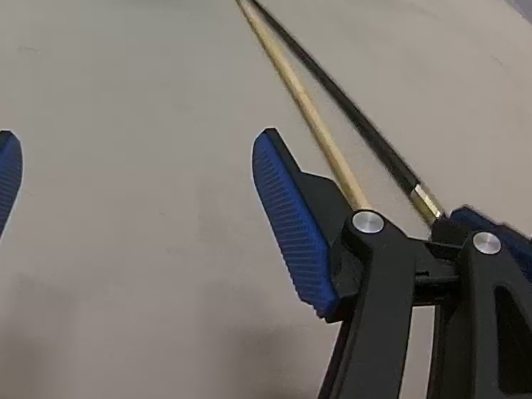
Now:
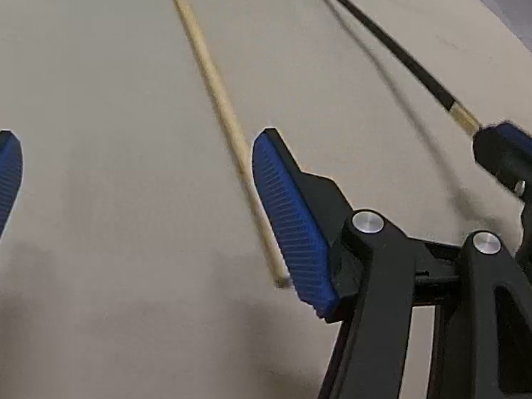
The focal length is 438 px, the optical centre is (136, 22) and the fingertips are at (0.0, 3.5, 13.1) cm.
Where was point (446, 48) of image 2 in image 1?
[494, 65]
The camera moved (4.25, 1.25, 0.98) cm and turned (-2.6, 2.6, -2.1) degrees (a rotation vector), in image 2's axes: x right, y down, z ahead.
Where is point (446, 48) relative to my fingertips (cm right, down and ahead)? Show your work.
In image 1: (494, 65)
Lens distortion: too large to triangulate
Depth ≈ 25.3 cm
Right of the camera ≈ 22.0 cm
Down from the camera ≈ 1.9 cm
Offset = (right, down, depth) - fingertips = (22.0, 1.9, 25.3) - (0.0, 3.5, 13.1) = (22.0, -1.6, 12.2) cm
Between the fingers? no
